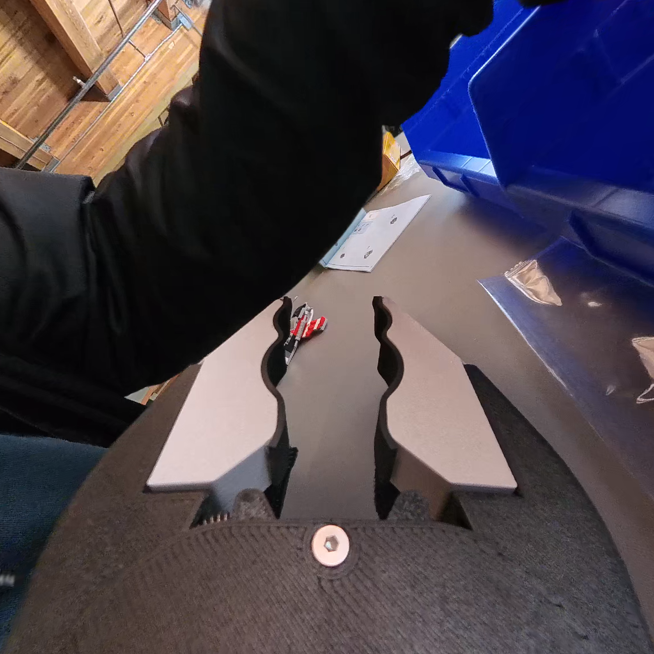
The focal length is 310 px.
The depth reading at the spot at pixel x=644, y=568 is 8.8 cm.
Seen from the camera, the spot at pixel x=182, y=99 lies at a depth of 16.2 cm.
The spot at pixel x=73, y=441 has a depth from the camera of 23.8 cm.
